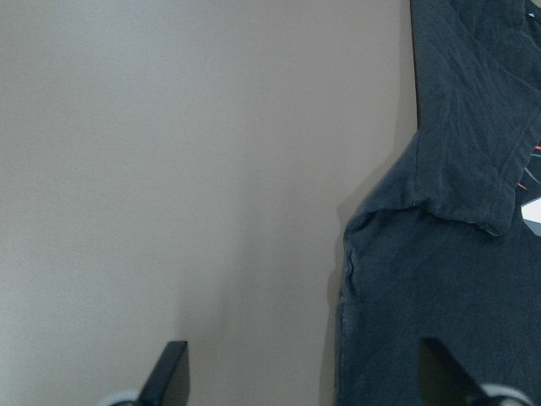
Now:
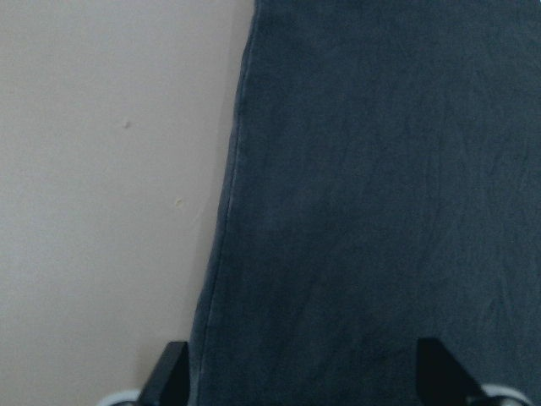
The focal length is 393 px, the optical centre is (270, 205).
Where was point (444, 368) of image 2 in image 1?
on the gripper
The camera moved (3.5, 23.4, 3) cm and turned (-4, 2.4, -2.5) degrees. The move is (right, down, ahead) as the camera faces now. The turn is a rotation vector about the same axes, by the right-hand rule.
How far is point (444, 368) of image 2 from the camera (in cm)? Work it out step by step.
Same point in image 1: it moves with the camera, so can't triangulate
Depth ≈ 12.6 cm
